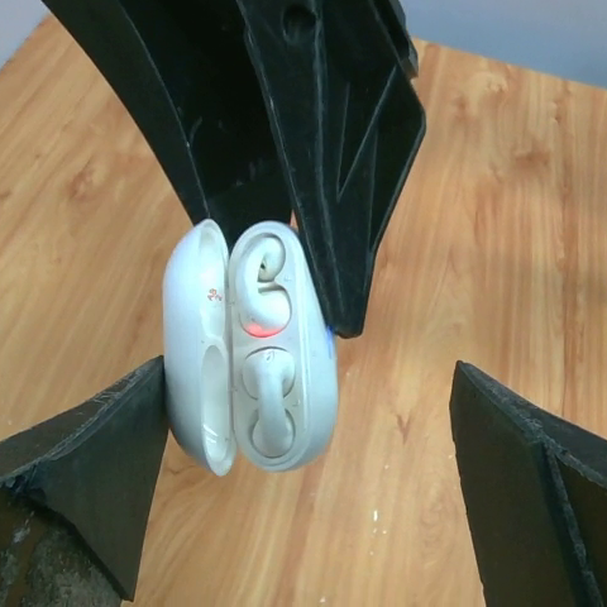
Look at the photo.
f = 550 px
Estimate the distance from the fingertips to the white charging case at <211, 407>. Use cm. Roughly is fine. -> 3 cm
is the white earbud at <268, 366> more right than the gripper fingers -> nope
